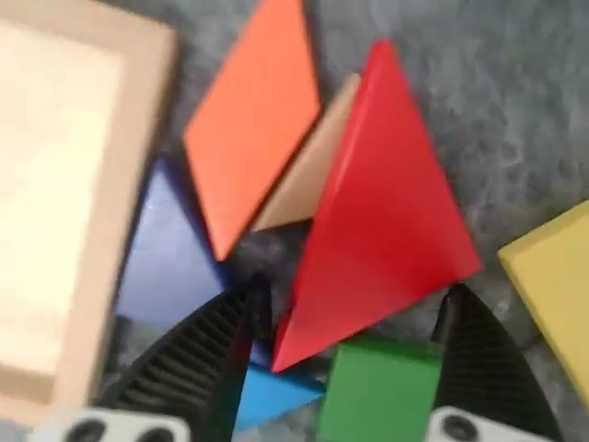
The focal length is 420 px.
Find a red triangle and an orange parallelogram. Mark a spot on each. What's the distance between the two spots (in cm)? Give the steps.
Red triangle: at (378, 202), depth ≈ 10.2 cm
Orange parallelogram: at (256, 125), depth ≈ 10.5 cm
Gap across the image ≈ 3.6 cm
Depth gap = 10.5 - 10.2 = 0.3 cm
Straight-line distance = √(gap across the image² + depth gap²) = √(3.6² + 0.3²) = 3.6 cm
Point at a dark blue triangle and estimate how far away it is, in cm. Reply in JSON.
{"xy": [165, 263], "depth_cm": 11.6}
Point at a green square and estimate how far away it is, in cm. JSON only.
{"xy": [378, 391], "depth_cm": 12.5}
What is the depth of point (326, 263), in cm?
10.9
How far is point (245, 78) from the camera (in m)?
0.102
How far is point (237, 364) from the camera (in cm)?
9.9
